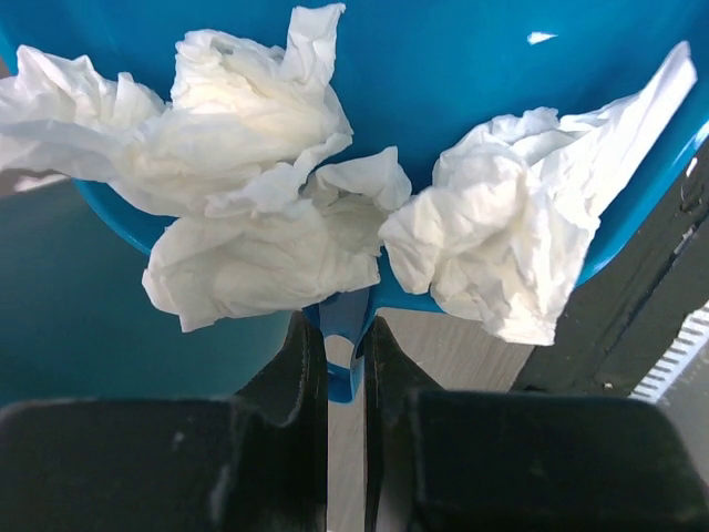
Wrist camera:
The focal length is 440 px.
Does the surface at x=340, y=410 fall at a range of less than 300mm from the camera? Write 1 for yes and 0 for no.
0
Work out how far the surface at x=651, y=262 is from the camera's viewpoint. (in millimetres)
347mm
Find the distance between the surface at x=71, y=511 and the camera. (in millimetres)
29mm
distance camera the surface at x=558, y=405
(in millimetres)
35mm
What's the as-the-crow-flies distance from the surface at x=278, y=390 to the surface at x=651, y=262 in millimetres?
369mm
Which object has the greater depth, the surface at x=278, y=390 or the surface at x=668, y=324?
The surface at x=668, y=324
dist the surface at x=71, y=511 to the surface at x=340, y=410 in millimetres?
471mm
